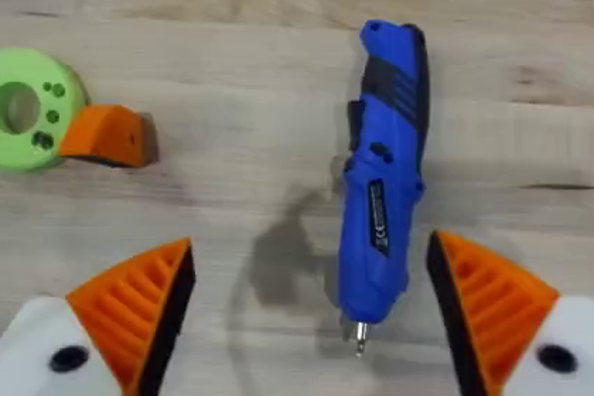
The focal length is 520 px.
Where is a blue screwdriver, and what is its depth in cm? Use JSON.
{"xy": [391, 109], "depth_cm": 34.2}
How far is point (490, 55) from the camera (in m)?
0.376
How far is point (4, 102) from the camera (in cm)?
38.6
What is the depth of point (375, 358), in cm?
38.3
